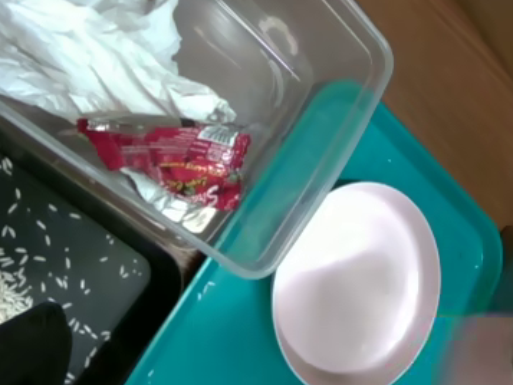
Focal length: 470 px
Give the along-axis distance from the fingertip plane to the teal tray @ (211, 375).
17.5 cm
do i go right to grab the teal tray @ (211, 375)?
nope
